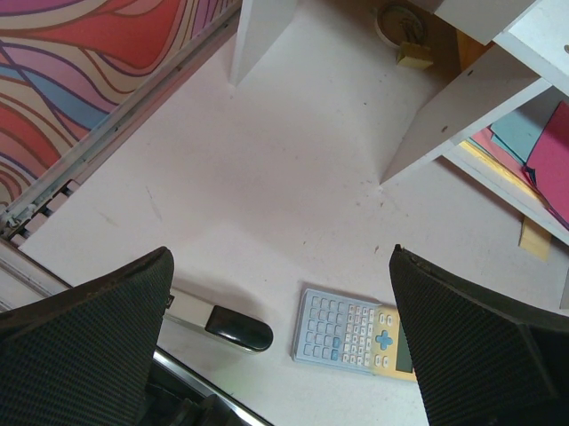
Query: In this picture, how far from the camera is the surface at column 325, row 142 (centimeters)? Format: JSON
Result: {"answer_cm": 47.5}
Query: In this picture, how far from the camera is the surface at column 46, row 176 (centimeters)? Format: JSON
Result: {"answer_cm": 41.7}
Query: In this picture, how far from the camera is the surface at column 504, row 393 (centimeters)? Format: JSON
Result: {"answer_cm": 7.2}
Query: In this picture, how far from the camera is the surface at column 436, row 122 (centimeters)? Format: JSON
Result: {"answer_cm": 41.7}
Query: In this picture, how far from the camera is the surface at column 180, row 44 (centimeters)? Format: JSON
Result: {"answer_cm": 50.5}
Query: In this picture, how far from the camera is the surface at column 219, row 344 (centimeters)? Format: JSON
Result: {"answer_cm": 37.2}
